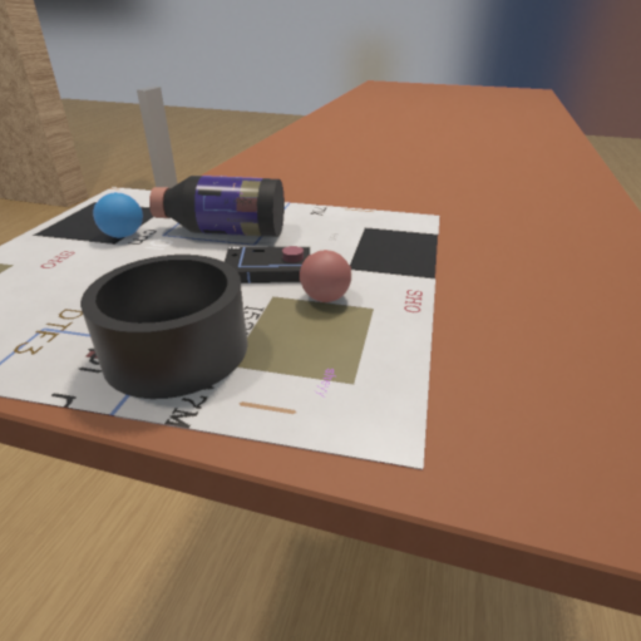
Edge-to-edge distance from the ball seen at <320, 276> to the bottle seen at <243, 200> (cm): 8.6 centimeters
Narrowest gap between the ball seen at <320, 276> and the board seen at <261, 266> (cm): 1.0 centimeters
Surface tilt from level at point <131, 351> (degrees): 90 deg
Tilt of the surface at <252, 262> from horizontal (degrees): 0 deg
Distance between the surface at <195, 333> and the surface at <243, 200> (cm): 20.4 centimeters
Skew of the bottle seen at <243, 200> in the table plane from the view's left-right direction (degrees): 7 deg
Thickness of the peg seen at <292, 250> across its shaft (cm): 1.8 centimeters
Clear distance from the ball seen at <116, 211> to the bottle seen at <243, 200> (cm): 0.9 centimeters
